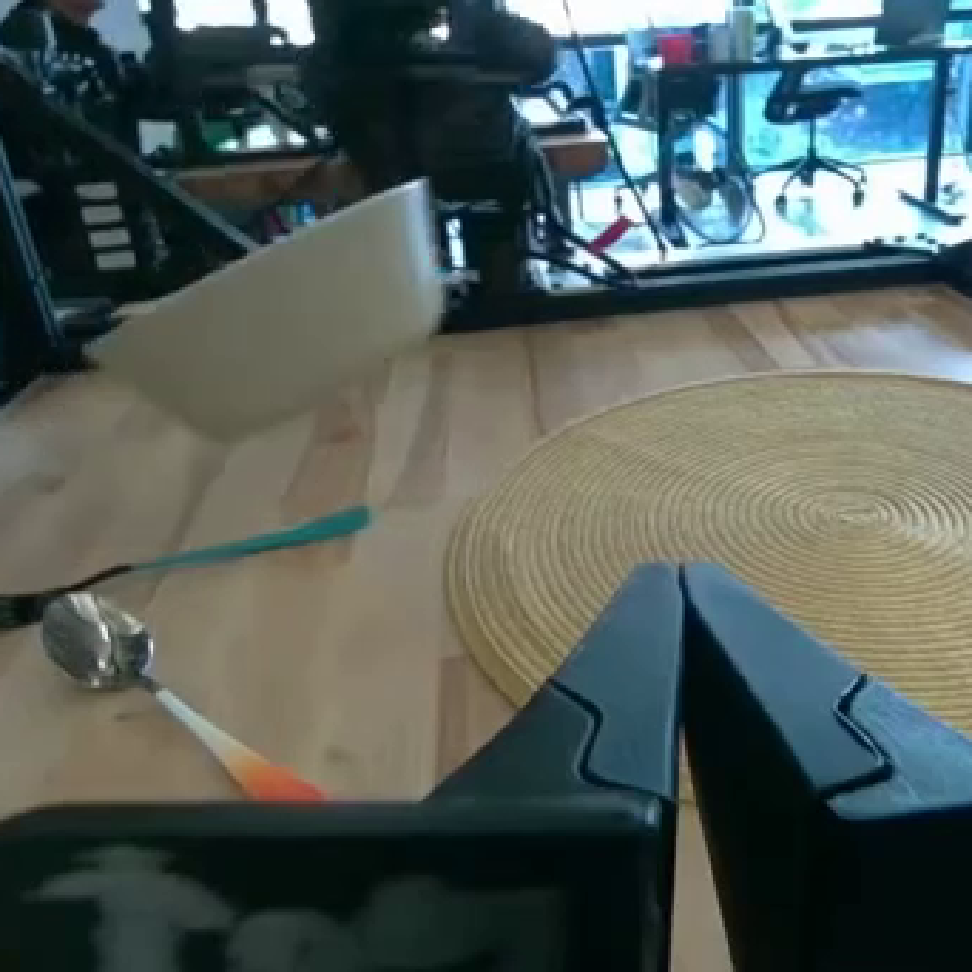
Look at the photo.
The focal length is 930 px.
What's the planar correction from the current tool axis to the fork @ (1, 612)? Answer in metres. 0.285 metres to the left; 0.153 metres down.
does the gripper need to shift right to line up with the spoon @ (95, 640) No.
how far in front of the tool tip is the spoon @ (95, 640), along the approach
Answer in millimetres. Around 217 millimetres.
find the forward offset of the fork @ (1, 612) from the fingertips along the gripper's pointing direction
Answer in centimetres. Around 26.3 centimetres.
